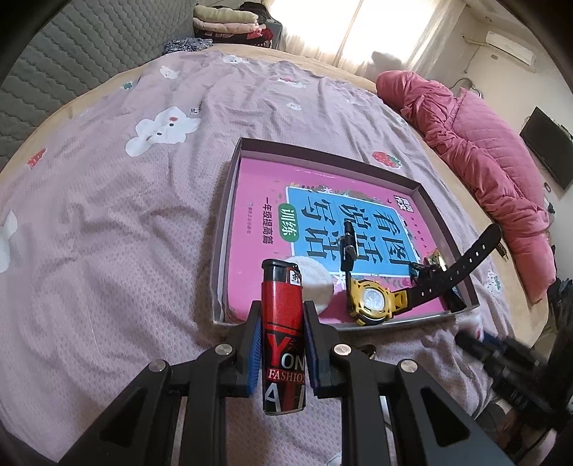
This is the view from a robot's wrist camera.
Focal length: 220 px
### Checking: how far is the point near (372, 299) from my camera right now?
Approximately 172 mm

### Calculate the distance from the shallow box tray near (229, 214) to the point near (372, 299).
Approximately 147 mm

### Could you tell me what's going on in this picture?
A gripper with dark fingers reaches over a bed with a floral sheet, where a shallow pink and blue box holds a few small items, and part of a person's hand is visible at the right.

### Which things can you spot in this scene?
I can see a shallow box with a pink and blue interior, a white rounded object, a black and yellow item, a red and black patterned object, a bunched pink cloth, some folded fabrics and a flowery bedsheet.

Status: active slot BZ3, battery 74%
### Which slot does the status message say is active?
The active slot is BZ3.

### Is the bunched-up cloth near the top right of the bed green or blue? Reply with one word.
Pink

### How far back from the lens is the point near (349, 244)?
Approximately 119 mm

